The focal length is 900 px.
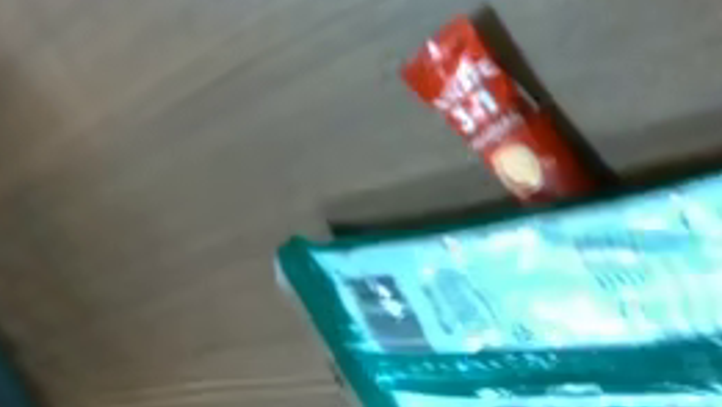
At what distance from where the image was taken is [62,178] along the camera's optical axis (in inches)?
18.58

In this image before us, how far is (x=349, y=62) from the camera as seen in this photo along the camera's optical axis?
321 mm

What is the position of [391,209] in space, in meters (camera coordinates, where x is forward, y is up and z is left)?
(0.345, -0.002, -0.013)

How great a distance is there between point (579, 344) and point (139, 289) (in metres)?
0.265

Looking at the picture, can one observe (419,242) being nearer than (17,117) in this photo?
Yes

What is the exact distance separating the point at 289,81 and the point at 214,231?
10.3 cm

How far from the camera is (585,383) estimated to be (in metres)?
0.298

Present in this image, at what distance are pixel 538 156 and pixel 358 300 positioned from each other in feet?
0.329

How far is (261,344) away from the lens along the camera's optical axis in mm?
441

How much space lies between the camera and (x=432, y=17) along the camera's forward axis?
29.1cm

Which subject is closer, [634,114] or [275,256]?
[634,114]

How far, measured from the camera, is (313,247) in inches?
13.77

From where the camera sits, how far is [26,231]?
0.523m

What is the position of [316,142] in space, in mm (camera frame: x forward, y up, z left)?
(352, 24, 16)

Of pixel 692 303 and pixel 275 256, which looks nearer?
pixel 692 303

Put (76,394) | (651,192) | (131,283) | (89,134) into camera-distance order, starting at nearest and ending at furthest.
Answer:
1. (651,192)
2. (89,134)
3. (131,283)
4. (76,394)

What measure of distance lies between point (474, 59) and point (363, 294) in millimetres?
106

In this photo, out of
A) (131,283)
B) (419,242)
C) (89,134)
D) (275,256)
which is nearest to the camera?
(419,242)

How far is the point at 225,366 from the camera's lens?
1.540 ft

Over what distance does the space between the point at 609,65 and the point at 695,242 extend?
0.191ft

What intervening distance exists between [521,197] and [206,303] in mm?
210

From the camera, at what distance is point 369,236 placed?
329mm

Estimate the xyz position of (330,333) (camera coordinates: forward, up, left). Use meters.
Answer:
(0.365, -0.051, 0.011)
